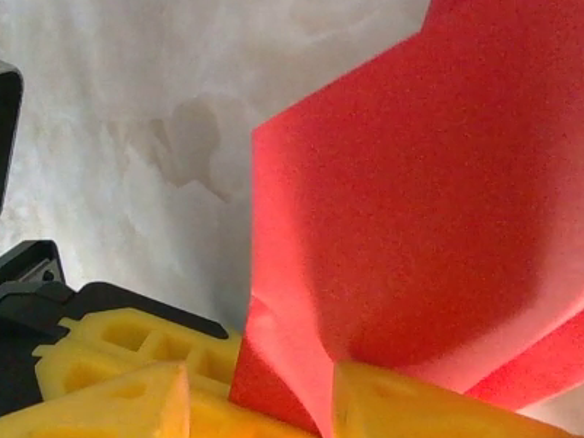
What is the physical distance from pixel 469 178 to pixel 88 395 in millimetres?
57

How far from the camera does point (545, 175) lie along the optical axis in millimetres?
68

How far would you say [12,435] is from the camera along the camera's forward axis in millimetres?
67

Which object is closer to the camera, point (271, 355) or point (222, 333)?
point (271, 355)

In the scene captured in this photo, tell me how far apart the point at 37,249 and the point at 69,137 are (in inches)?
3.30

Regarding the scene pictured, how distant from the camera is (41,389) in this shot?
112 mm

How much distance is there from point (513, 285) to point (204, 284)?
0.365 ft

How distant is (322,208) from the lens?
0.262ft

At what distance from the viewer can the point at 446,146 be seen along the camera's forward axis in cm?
7.0

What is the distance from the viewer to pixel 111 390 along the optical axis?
0.080m

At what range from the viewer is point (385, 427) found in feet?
0.235

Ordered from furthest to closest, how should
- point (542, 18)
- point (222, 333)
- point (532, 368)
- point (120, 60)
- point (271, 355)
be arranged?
point (120, 60) → point (222, 333) → point (271, 355) → point (532, 368) → point (542, 18)

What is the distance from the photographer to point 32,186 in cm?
30.1

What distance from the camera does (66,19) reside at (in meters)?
0.223

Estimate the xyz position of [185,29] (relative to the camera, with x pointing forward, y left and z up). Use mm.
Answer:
(156, 30, 53)

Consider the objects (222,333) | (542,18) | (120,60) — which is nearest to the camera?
(542,18)

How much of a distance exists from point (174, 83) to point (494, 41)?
11.8cm

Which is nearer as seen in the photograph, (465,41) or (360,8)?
(465,41)

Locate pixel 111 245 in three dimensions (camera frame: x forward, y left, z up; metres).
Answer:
(0.227, 0.072, -0.010)

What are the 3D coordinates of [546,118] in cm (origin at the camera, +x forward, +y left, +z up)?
(6.5, -2.9, 1.1)

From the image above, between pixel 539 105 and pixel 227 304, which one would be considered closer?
pixel 539 105

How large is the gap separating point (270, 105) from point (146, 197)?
3.07 inches

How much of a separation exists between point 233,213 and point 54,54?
14.2cm
